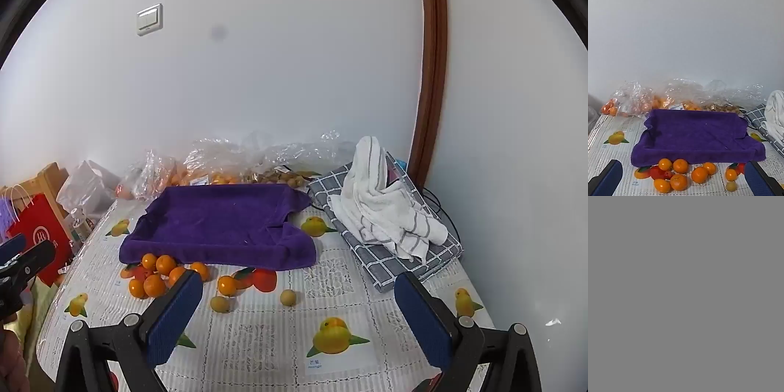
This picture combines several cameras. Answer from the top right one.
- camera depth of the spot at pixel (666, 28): 21.4 inches
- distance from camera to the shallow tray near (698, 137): 18.1 inches
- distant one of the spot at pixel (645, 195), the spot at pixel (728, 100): the spot at pixel (728, 100)
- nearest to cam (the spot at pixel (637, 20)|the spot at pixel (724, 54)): the spot at pixel (637, 20)
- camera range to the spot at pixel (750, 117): 21.4 inches
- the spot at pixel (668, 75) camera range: 24.7 inches
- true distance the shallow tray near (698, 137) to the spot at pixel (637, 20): 20.2 inches
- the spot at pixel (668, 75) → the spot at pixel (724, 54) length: 10.1 inches
